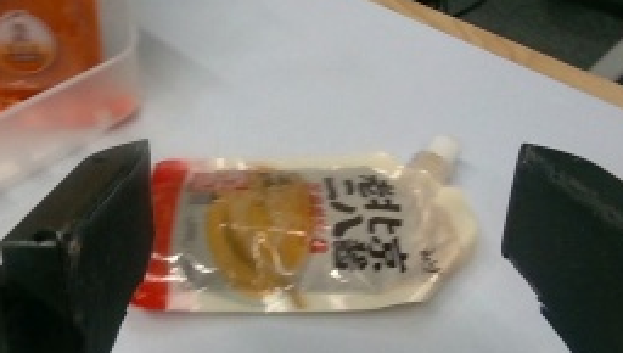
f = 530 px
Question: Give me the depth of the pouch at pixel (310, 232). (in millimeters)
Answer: 245

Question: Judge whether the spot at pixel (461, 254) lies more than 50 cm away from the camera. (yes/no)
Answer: No

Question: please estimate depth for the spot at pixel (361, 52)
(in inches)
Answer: 14.7

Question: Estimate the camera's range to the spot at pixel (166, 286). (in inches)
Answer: 9.0

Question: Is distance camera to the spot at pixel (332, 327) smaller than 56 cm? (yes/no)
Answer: Yes

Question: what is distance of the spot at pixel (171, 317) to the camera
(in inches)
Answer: 9.2

